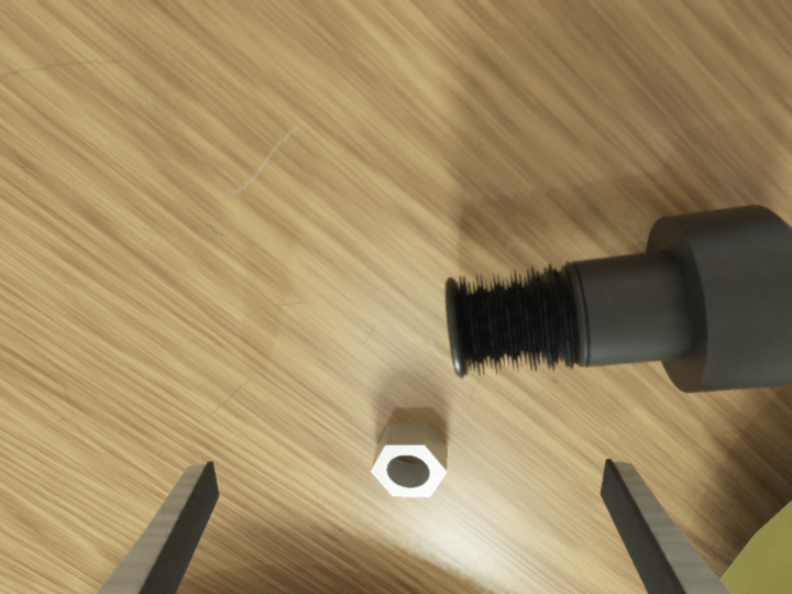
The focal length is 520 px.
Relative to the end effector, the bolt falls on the right.
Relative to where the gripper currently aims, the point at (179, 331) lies 5.5 cm left and 2.2 cm up.
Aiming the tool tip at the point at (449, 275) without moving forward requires 0.9 cm right and 3.9 cm up.
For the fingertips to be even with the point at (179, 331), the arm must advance 2.5 cm.
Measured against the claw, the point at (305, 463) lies left.
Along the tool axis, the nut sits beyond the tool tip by 1.8 cm.
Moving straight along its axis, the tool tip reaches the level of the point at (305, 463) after 2.5 cm.
